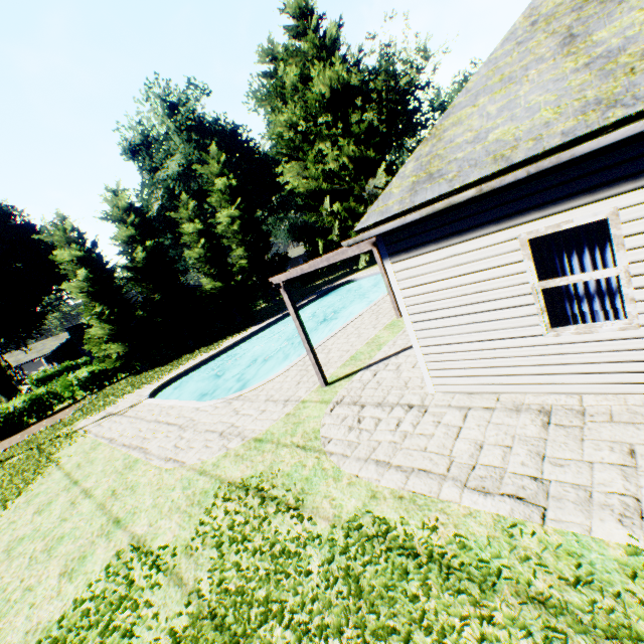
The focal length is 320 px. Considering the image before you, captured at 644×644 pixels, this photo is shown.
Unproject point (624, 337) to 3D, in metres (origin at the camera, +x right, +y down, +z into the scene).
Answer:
(3.96, 0.20, 4.21)

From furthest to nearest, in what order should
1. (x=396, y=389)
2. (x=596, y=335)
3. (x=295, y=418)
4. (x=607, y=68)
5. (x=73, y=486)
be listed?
1. (x=73, y=486)
2. (x=295, y=418)
3. (x=396, y=389)
4. (x=596, y=335)
5. (x=607, y=68)

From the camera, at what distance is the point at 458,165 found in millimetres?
4633

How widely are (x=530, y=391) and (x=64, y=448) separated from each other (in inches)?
631

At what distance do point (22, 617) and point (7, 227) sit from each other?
4277 centimetres

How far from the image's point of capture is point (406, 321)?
606 centimetres

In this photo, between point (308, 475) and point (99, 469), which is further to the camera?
point (99, 469)

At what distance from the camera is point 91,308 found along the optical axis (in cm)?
2275

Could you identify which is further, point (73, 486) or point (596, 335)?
point (73, 486)

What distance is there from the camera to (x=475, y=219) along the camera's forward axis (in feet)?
15.4

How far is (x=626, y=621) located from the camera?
7.93 ft

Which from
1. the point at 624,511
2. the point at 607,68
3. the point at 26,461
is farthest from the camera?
the point at 26,461

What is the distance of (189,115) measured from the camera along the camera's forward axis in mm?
35750

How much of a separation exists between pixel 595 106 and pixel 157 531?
28.4 feet

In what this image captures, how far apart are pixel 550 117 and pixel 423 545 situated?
5246 millimetres

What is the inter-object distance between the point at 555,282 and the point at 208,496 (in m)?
6.70

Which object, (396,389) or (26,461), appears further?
(26,461)

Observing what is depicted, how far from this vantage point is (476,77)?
5.33 metres

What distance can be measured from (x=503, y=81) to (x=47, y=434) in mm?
22153

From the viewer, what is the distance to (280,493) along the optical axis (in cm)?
529

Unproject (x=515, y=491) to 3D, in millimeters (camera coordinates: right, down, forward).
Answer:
(2245, 1965, 3732)

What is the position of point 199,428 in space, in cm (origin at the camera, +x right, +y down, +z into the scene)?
(-354, 307, 931)

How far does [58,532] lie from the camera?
6.80 m
